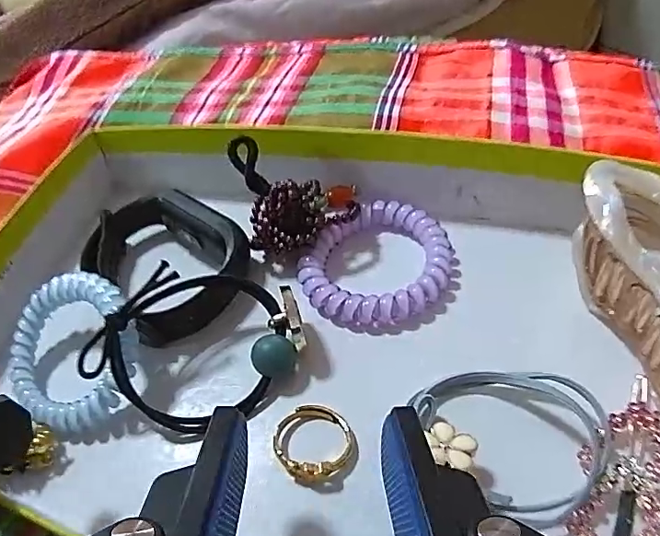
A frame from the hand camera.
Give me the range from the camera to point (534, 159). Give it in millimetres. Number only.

181

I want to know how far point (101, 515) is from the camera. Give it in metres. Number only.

0.141

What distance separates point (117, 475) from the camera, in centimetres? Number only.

14.9

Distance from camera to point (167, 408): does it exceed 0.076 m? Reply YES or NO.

YES

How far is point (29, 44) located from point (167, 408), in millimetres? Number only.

424

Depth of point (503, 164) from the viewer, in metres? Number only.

0.186

